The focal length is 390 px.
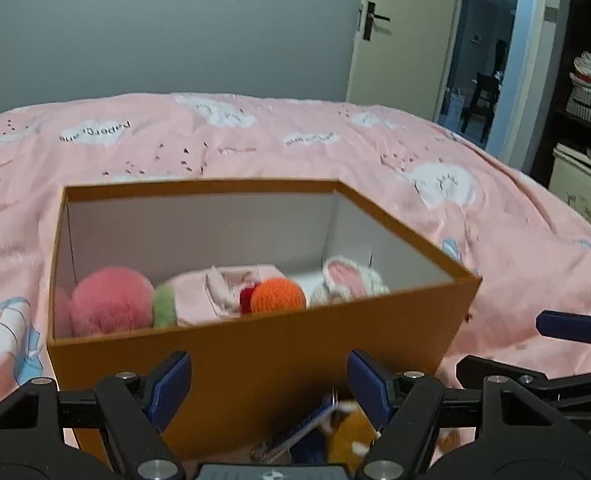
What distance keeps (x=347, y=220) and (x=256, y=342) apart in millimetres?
268

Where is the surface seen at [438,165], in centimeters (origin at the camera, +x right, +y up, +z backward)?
(30.2, 15.9, -76.4)

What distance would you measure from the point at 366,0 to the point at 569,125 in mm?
1449

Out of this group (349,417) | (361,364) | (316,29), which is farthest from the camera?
(316,29)

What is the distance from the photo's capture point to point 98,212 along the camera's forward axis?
1.084ft

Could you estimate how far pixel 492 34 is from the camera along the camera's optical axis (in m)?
4.42

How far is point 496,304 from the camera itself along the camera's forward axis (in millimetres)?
379

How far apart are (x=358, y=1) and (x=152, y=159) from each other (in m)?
2.10

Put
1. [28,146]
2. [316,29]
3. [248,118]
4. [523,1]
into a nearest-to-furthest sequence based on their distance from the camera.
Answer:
[28,146], [248,118], [316,29], [523,1]

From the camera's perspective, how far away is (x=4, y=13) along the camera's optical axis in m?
1.40

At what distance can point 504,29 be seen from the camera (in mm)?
4304

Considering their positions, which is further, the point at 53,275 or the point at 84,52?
the point at 84,52

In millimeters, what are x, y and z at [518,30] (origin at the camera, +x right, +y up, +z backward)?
(2056, 1942, -2703)

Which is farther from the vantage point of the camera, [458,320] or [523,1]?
[523,1]

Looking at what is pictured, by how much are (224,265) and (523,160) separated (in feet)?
7.35

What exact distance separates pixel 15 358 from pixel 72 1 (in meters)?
2.19

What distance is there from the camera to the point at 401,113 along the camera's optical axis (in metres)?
1.47

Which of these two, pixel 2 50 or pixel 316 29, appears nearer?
pixel 2 50

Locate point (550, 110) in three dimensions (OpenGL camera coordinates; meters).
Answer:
(1.528, 0.796, -1.839)

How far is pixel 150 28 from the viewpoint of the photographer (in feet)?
6.02

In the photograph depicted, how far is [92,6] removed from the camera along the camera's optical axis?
163.5 cm

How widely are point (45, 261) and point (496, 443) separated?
47.3 cm

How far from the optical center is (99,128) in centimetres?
77.9
